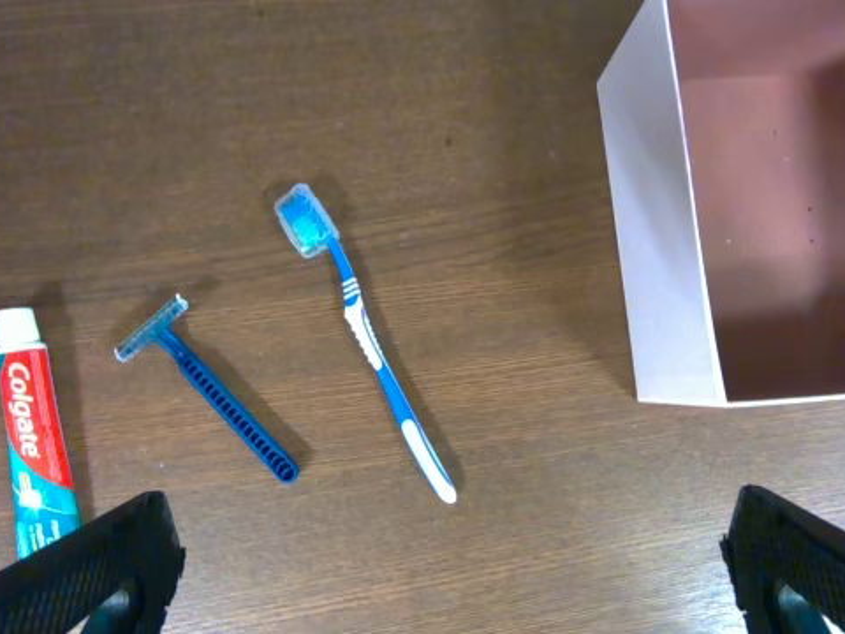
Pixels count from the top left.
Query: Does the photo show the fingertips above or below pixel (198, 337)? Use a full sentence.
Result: The fingertips appear below pixel (198, 337) in the photo.
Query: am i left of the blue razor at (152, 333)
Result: no
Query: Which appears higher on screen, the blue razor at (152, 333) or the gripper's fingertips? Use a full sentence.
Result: The blue razor at (152, 333) is higher in the picture.
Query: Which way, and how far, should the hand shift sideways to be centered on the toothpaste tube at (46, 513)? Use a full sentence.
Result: Laterally, the toothpaste tube lies away from the gripper tips by 205 millimeters left.
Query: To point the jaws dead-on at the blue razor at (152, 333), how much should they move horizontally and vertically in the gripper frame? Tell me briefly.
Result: Move the gripper 161 millimeters left and 67 millimeters down.
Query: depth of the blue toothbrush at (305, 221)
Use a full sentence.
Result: The distance from the camera to the blue toothbrush at (305, 221) is 309 millimeters.
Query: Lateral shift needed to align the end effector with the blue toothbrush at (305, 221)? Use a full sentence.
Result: With respect to the gripper tips, the lateral displacement of the blue toothbrush at (305, 221) is 83 millimeters left.
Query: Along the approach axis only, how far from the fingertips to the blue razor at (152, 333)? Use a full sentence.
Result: The remaining forward travel before the fingers are even with the blue razor at (152, 333) is 195 millimeters.
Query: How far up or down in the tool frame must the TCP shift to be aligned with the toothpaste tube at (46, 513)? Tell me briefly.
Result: The gripper should go 140 millimeters down.
